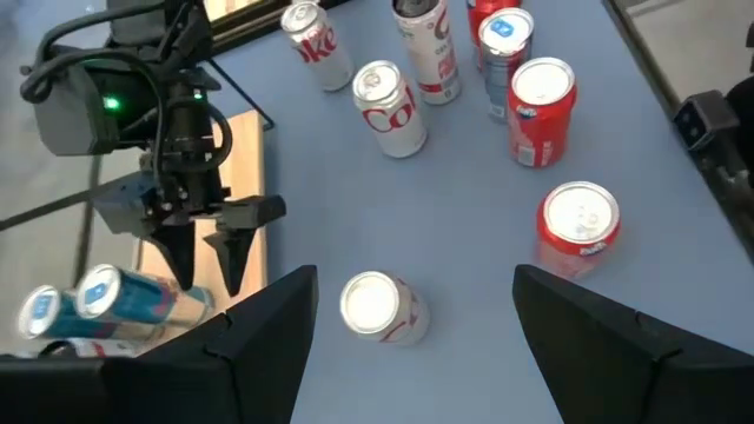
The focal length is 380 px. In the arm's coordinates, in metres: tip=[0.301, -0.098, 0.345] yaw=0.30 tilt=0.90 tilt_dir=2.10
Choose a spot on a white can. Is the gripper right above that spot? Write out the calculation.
White can: pixel (383, 307)
Where the gripper would land: (483, 388)
Gap right in the picture ≈ -0.067 m
Gap up in the picture ≈ 0.053 m
Picture right, in the arm's axes = (cos(yaw), sin(yaw)) = (cos(0.30), sin(0.30)) = (0.955, 0.296)
Picture up, in the arm's axes = (-sin(yaw), cos(yaw)) = (-0.296, 0.955)
Move = gap right * picture right + gap up * picture up = -0.067 * (0.955, 0.296) + 0.053 * (-0.296, 0.955) = (-0.080, 0.031) m
Target = tip + move = (0.301, -0.098) + (-0.080, 0.031) = (0.221, -0.067) m
Length of the move = sqrt((-0.080)^2 + 0.031^2) = 0.086 m
Lined up (within 0.02 m)? 0.086 >= 0.02, so no
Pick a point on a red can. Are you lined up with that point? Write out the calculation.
Red can: pixel (580, 212)
Where the gripper would land: (483, 388)
Gap right in the picture ≈ 0.098 m
Gap up in the picture ≈ 0.114 m
Picture right, in the arm's axes = (cos(yaw), sin(yaw)) = (cos(0.30), sin(0.30)) = (0.955, 0.296)
Picture up, in the arm's axes = (-sin(yaw), cos(yaw)) = (-0.296, 0.955)
Move = gap right * picture right + gap up * picture up = 0.098 * (0.955, 0.296) + 0.114 * (-0.296, 0.955) = (0.060, 0.138) m
Target = tip + move = (0.301, -0.098) + (0.060, 0.138) = (0.361, 0.040) m
Length of the move = sqrt(0.060^2 + 0.138^2) = 0.150 m
Lined up (within 0.02 m)? 0.150 >= 0.02, so no
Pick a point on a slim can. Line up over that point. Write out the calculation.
Slim can: pixel (121, 295)
Where the gripper would land: (483, 388)
Gap right in the picture ≈ -0.312 m
Gap up in the picture ≈ 0.075 m
Picture right, in the arm's axes = (cos(yaw), sin(yaw)) = (cos(0.30), sin(0.30)) = (0.955, 0.296)
Picture up, in the arm's axes = (-sin(yaw), cos(yaw)) = (-0.296, 0.955)
Move = gap right * picture right + gap up * picture up = -0.312 * (0.955, 0.296) + 0.075 * (-0.296, 0.955) = (-0.320, -0.021) m
Target = tip + move = (0.301, -0.098) + (-0.320, -0.021) = (-0.019, -0.119) m
Length of the move = sqrt((-0.320)^2 + (-0.021)^2) = 0.321 m
Lined up to begin with (within 0.02 m)? 0.321 >= 0.02, so no
